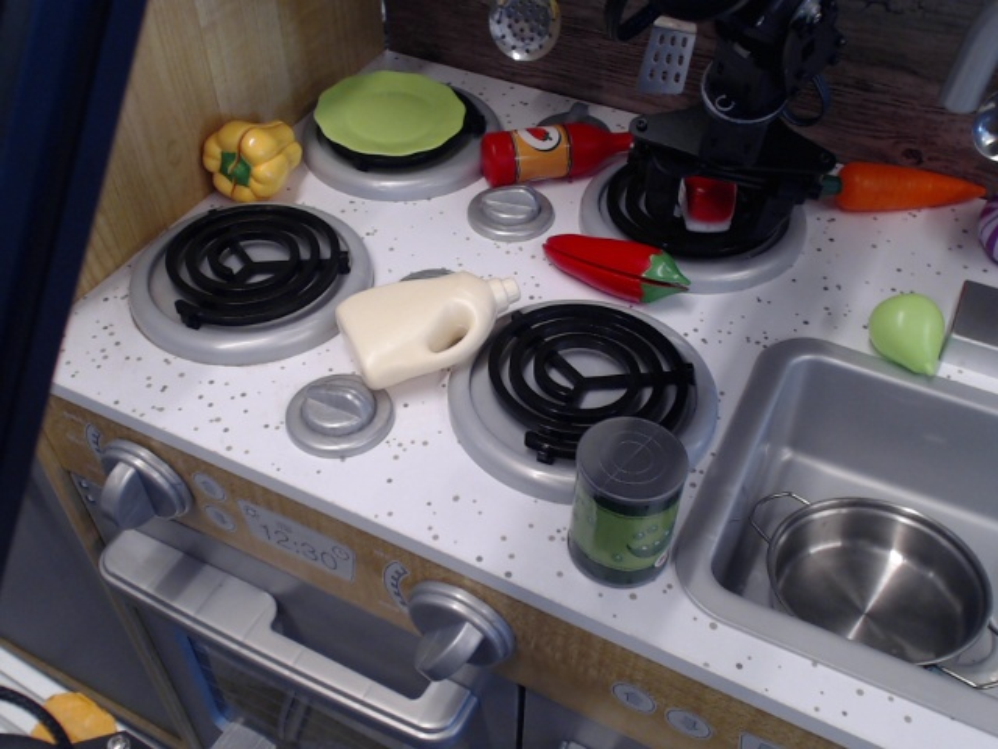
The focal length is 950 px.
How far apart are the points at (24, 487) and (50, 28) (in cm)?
8.3
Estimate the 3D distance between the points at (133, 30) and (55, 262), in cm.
4.0
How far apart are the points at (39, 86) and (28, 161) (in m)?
0.012
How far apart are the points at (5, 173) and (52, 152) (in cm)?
0.8
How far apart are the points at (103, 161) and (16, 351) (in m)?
0.036
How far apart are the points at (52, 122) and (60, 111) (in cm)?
0.2
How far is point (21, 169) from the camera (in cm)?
14.6
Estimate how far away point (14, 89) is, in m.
0.140
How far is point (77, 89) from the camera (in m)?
0.148
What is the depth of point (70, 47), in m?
0.144
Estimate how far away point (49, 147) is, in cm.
14.8
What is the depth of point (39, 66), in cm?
14.1
